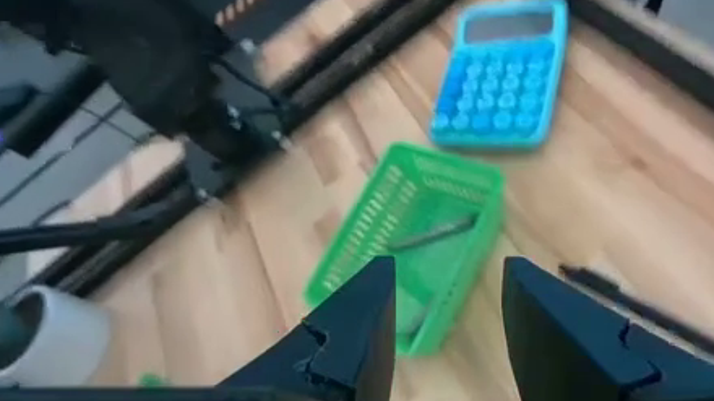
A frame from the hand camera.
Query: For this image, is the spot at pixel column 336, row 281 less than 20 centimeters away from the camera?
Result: no
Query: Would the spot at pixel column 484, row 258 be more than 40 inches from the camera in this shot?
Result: no
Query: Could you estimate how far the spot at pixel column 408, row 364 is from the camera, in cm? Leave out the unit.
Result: 41.0
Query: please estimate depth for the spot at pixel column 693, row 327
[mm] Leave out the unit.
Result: 320
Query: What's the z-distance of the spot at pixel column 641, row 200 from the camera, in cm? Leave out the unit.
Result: 37.4
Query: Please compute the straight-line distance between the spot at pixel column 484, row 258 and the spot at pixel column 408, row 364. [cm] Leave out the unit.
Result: 10.1
